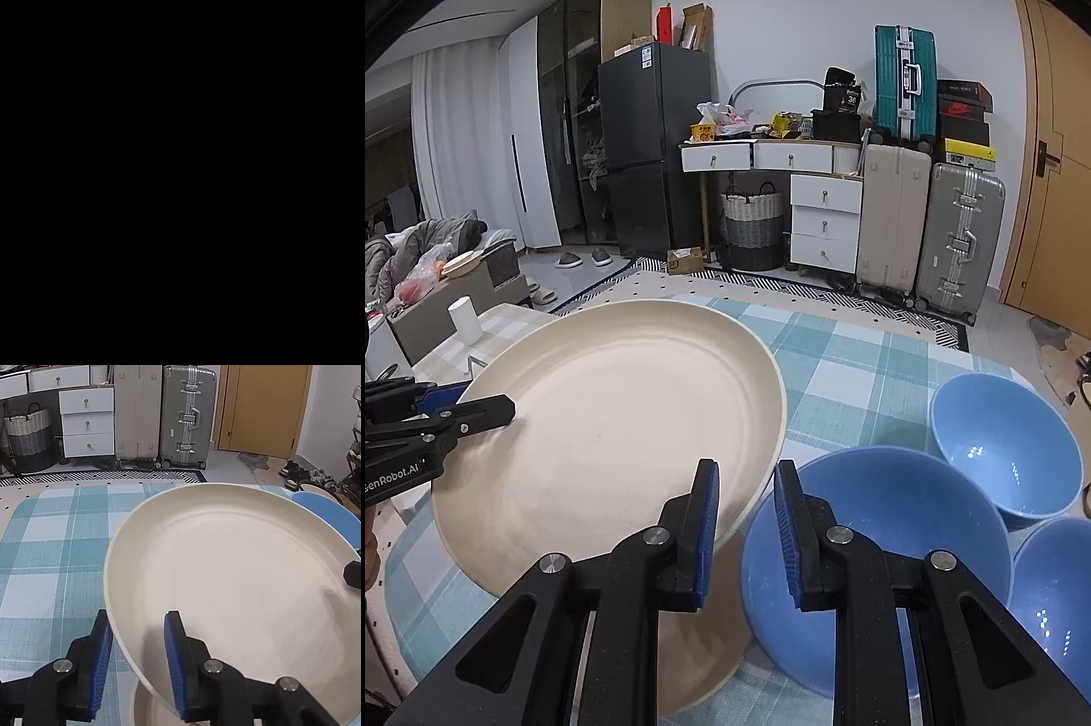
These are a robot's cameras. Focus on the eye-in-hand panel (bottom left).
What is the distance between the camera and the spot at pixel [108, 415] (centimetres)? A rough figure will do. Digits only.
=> 168
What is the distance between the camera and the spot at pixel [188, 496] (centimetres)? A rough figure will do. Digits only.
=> 22
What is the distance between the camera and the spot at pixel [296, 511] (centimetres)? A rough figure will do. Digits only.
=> 23
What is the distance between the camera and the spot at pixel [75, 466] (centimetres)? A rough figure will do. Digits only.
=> 196
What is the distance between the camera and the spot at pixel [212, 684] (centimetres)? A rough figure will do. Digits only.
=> 7
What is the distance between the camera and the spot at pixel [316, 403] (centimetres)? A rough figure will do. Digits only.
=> 244
